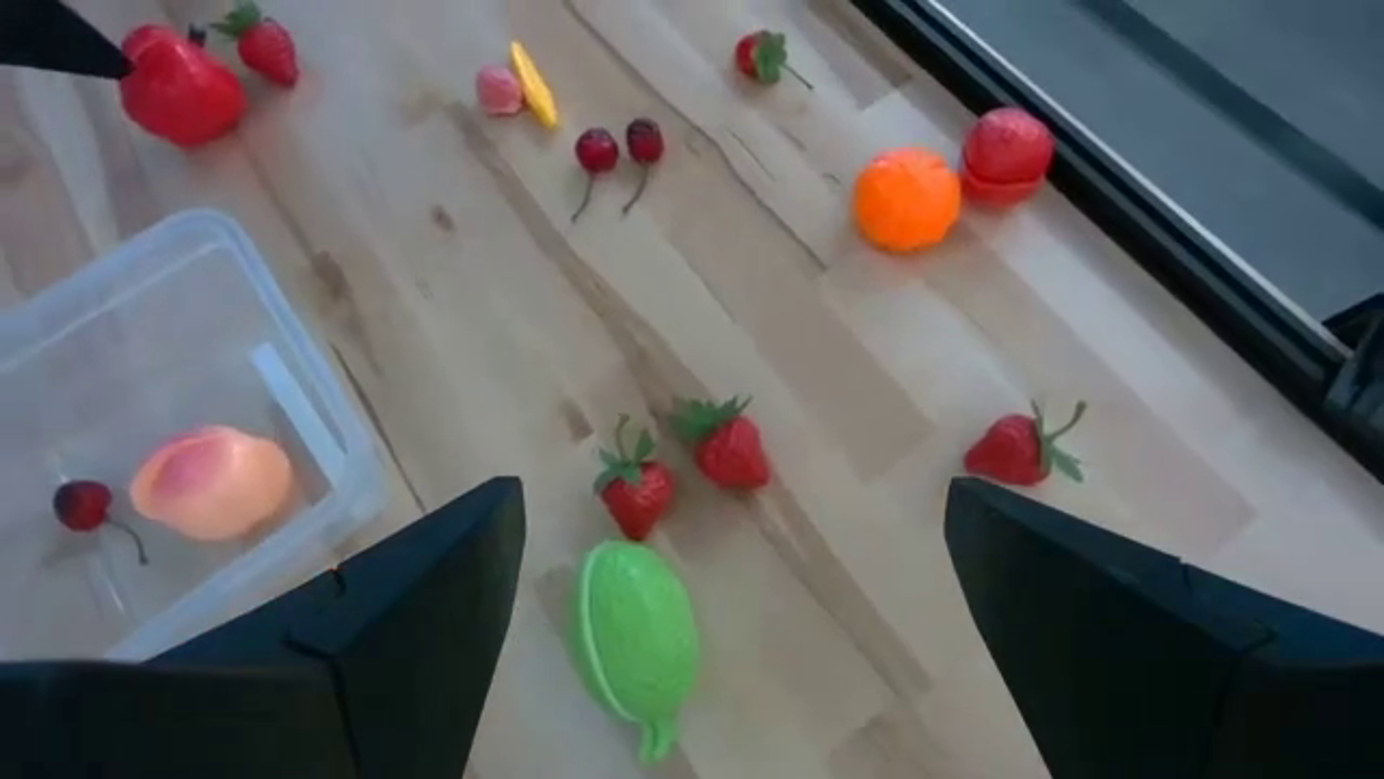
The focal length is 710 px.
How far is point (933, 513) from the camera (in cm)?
31.6
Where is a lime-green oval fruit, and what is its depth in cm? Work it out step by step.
Pixel: (636, 641)
Edge pixels: (635, 544), (635, 723)
Span in pixels = 723 - 544 = 179 px
Physical span ~ 6.7 cm
Depth = focal length * physical span / span in pixels = 710 * 6.7 / 179 = 26.6 cm
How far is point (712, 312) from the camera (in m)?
0.358
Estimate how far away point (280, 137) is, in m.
0.414
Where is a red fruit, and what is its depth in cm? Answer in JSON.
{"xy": [180, 89], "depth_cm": 38.2}
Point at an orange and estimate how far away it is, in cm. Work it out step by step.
Pixel: (905, 204)
Edge pixels: (853, 200), (961, 200)
Span in pixels = 961 - 853 = 108 px
Physical span ~ 5.1 cm
Depth = focal length * physical span / span in pixels = 710 * 5.1 / 108 = 33.5 cm
